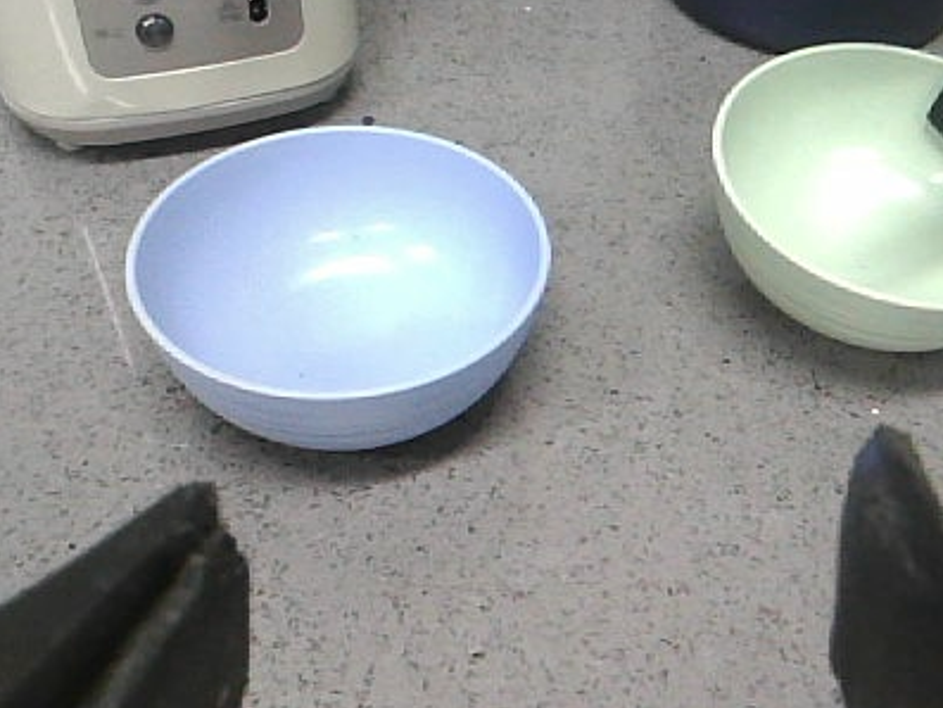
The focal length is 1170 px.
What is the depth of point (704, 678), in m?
0.337
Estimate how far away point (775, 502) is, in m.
0.383
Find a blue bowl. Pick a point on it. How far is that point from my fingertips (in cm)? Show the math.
Where the fingertips would meet: at (562, 653), depth ≈ 11.6 cm
Blue bowl: at (336, 283), depth ≈ 42.9 cm
Forward = object depth − fingertip depth = 42.9 − 11.6 = 31.3 cm
Right of the fingertips ≈ -8.4 cm
Down from the fingertips ≈ -4.6 cm
Distance = √(forward² + right² + down²) = √(31.3² + (-8.4)² + (-4.6)²) = 32.7 cm
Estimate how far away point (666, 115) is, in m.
0.543
